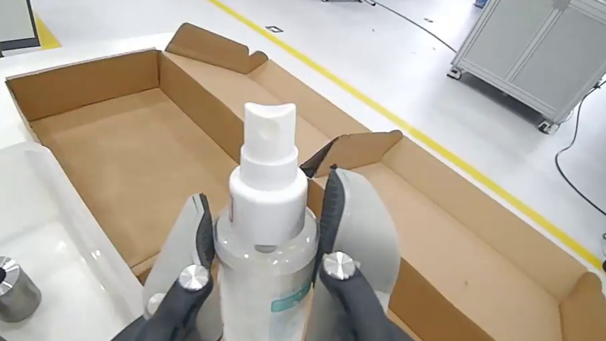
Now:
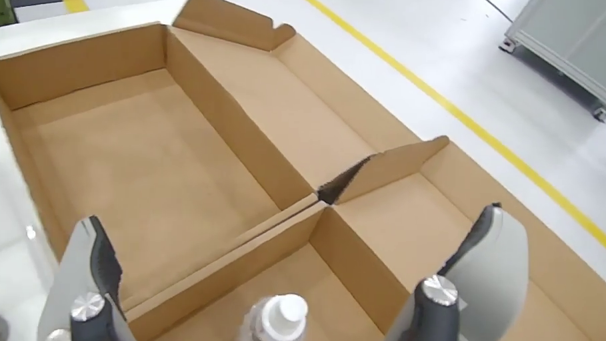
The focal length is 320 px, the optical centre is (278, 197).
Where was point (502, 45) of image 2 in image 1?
[449, 72]
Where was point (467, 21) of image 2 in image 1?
[417, 53]
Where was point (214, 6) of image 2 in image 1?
[199, 35]
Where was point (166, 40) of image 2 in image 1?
[160, 63]
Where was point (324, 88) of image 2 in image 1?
[296, 101]
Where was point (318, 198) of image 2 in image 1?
[302, 173]
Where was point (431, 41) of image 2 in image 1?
[386, 71]
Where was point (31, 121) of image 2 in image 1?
[46, 130]
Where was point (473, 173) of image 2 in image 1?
[424, 158]
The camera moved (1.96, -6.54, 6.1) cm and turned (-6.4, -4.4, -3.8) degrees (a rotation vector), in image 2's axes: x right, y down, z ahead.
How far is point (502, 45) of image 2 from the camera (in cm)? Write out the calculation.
In image 1: (449, 72)
Lens distortion: too large to triangulate
Depth by eye ≈ 214.5 cm
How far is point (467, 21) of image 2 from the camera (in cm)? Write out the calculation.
In image 1: (417, 53)
Lens distortion: too large to triangulate
Depth by eye ≈ 231.4 cm
